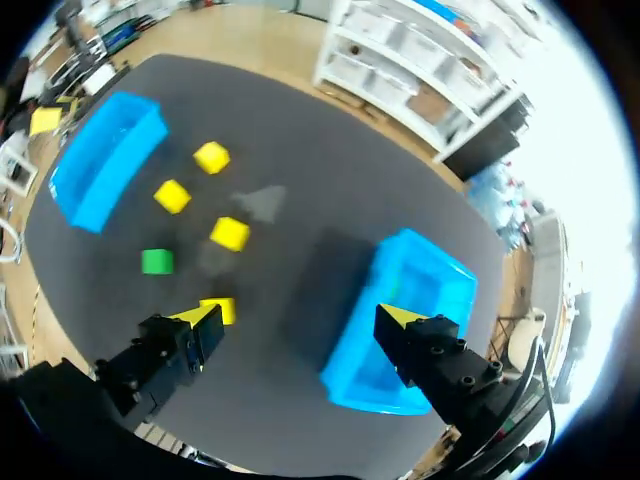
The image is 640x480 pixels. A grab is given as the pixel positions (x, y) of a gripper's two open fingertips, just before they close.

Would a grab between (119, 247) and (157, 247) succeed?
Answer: No

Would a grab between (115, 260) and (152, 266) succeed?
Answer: No

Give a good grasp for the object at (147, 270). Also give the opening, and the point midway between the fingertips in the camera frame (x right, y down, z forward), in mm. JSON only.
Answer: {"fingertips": [[140, 260], [185, 264]], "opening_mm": 78, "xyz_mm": [-197, 40, 235]}

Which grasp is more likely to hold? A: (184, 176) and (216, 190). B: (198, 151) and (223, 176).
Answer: B

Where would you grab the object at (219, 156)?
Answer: [[195, 170], [233, 151]]

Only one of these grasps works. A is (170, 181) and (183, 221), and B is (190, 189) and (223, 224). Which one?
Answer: A

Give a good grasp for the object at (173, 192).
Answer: [[159, 204], [192, 192]]

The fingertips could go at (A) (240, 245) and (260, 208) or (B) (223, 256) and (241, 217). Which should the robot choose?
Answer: B

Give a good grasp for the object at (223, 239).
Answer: [[214, 227], [252, 246]]

